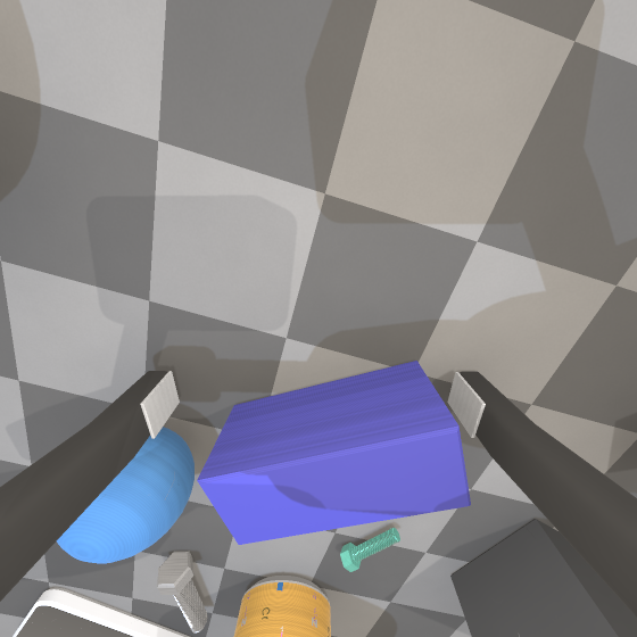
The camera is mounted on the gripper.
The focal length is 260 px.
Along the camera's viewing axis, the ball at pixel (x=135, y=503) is 8 cm out.
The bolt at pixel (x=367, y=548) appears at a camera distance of 13 cm.
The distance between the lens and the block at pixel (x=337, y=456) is 7 cm.
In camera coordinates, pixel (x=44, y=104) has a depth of 7 cm.
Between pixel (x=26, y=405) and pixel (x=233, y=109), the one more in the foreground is pixel (x=233, y=109).
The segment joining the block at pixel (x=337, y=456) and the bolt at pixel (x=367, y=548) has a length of 10 cm.
